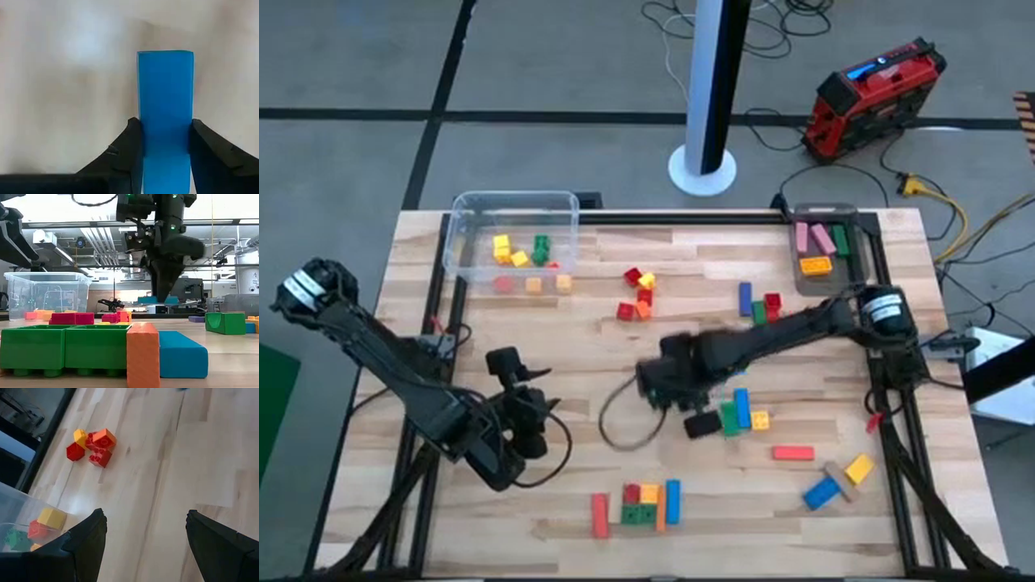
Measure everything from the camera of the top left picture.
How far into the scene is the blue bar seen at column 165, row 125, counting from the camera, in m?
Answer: Estimated at 0.096 metres.
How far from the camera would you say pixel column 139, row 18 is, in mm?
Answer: About 141 millimetres from the camera.
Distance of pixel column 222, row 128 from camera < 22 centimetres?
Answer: yes
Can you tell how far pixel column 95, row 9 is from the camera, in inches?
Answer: I'd estimate 5.5 inches.
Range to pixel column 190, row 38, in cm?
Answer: Its depth is about 14.5 centimetres.
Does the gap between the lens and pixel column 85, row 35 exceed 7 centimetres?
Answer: yes
